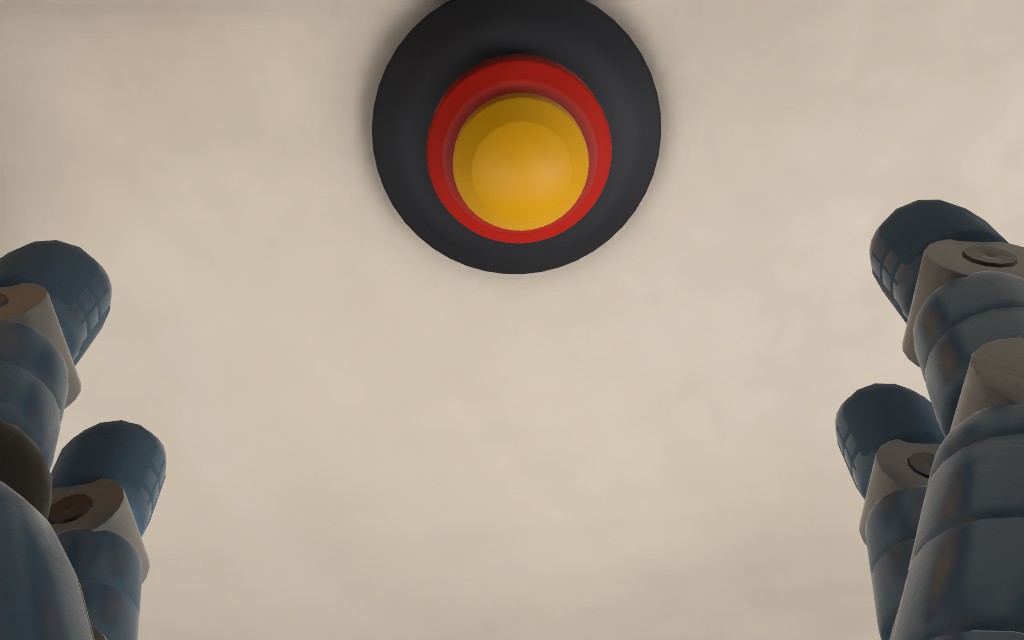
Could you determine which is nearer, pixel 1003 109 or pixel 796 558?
pixel 1003 109

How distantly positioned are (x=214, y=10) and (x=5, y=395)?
259 millimetres

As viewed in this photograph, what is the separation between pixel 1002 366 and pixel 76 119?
34.9 centimetres

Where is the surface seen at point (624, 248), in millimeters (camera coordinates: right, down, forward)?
(54, -34, 349)

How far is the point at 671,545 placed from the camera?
0.438 m

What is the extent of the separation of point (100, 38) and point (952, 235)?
0.319 metres

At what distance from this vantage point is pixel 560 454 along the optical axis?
404 mm

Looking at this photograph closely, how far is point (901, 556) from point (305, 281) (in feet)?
0.972

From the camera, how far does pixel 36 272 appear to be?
11.1 centimetres

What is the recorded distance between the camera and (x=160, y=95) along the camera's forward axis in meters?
0.310

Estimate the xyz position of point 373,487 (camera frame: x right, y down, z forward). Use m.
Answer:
(-0.078, 0.094, 0.411)

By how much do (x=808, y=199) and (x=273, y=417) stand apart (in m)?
0.290

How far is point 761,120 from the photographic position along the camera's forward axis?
0.323 metres

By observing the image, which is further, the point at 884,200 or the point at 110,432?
the point at 884,200

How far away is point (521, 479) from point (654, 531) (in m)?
0.089

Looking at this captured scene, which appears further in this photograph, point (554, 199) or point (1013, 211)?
point (1013, 211)

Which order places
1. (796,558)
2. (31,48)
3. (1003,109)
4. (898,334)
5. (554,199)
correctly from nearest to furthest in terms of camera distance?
(554,199) → (31,48) → (1003,109) → (898,334) → (796,558)

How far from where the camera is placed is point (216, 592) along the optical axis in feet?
1.458

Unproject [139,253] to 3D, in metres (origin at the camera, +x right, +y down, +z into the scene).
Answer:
(-0.175, -0.031, 0.343)

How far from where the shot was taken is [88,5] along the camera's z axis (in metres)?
0.294

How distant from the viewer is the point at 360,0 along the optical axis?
0.971 feet

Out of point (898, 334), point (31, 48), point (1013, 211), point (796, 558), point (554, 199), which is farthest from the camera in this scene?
point (796, 558)

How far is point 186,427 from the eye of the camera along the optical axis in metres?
0.388
